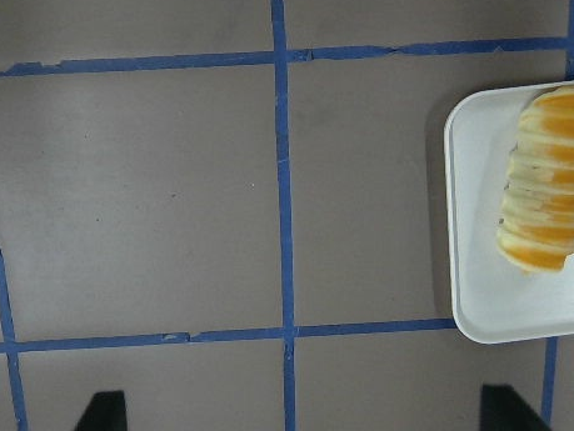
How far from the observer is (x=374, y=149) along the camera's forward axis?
1.568ft

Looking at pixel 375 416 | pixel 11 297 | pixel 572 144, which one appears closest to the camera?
pixel 572 144

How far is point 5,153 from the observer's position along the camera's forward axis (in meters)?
0.453

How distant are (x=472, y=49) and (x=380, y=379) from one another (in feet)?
0.964

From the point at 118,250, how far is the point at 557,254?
352 mm

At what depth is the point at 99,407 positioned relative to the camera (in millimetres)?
135

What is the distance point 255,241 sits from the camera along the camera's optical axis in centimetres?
48.9

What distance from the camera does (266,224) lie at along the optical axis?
486 millimetres

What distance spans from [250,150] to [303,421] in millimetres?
254

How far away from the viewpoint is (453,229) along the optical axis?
0.495 metres

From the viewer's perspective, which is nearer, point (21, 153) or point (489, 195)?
point (21, 153)

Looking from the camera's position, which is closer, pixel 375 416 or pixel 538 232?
pixel 538 232

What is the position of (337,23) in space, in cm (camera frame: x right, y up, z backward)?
(3.9, 15.0, -45.0)

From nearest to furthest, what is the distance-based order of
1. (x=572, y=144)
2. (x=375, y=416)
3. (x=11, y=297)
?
(x=572, y=144), (x=11, y=297), (x=375, y=416)

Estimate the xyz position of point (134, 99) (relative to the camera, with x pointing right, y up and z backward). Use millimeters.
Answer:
(-121, 92, -451)

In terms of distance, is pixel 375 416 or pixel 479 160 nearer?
pixel 479 160

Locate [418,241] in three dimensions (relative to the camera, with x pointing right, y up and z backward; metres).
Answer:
(0.111, -0.022, -0.501)

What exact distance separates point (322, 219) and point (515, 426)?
36.3 cm

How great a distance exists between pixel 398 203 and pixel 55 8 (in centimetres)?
31.4

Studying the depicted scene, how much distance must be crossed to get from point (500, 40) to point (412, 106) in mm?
86

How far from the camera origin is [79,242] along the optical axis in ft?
1.565

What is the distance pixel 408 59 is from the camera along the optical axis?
46.2 cm

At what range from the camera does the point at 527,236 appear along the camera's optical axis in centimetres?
46.6
